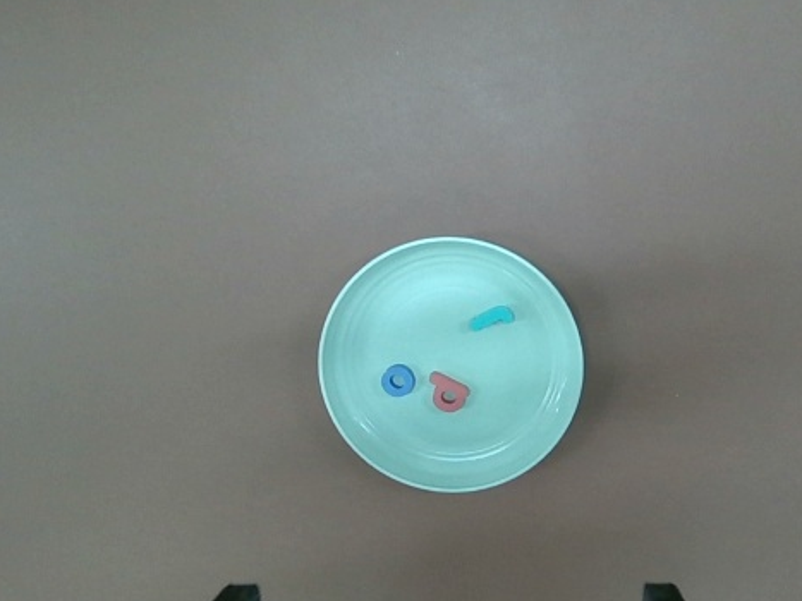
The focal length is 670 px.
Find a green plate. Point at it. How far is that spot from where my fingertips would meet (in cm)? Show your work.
Where the fingertips would meet: pixel (452, 600), depth ≈ 16.4 cm
Green plate: pixel (418, 308), depth ≈ 50.8 cm
Ahead = object depth - fingertip depth = 50.8 - 16.4 = 34.4 cm
Right of the fingertips ≈ -4.8 cm
Down from the fingertips ≈ -9.3 cm
Straight-line distance = √(ahead² + right² + down²) = √(34.4² + (-4.8)² + (-9.3)²) = 36.0 cm
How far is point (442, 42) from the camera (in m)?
0.466
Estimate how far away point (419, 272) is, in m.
0.499
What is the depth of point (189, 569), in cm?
57.0
